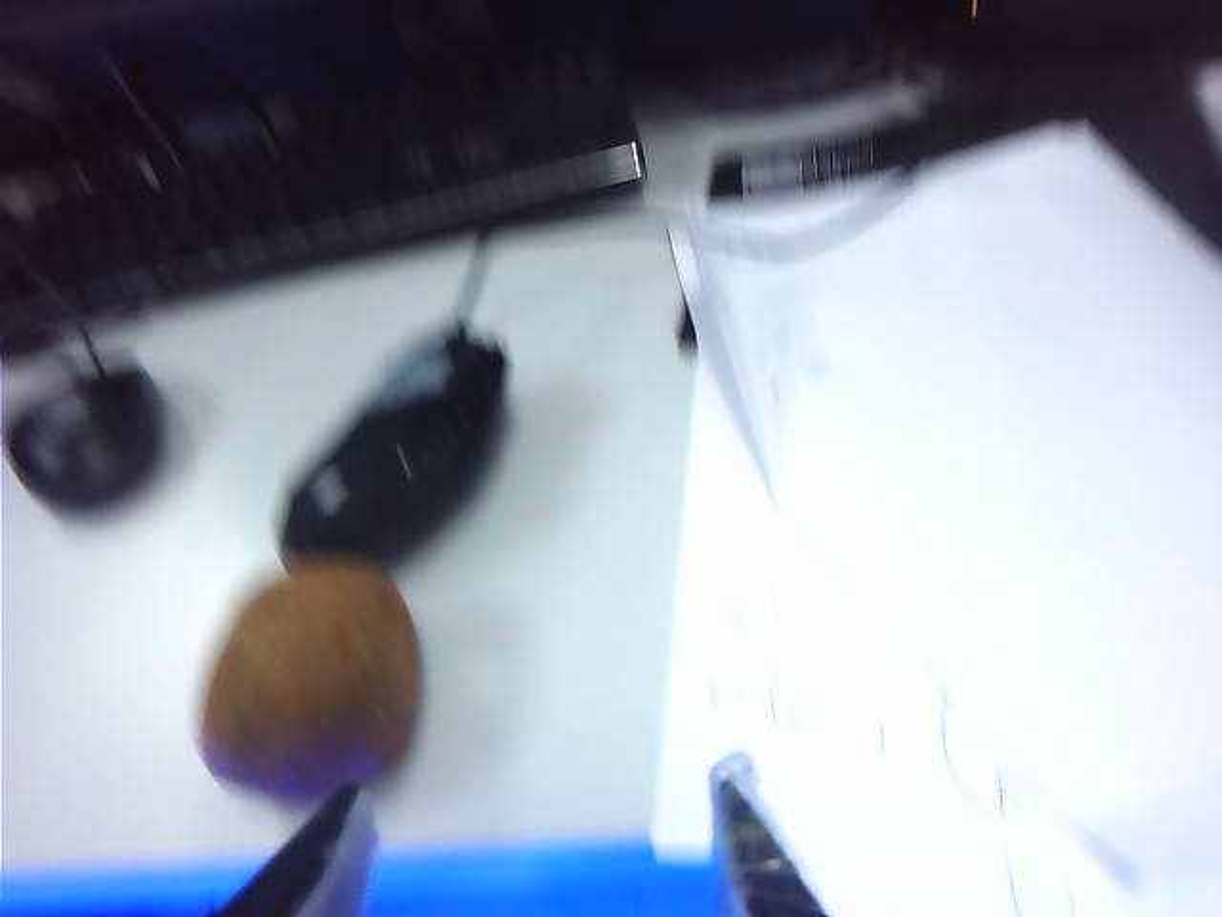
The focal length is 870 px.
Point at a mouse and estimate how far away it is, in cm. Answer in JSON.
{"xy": [413, 449], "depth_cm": 28.9}
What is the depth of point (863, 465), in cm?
31.0
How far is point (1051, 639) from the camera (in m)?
0.246
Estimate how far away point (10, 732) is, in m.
0.290
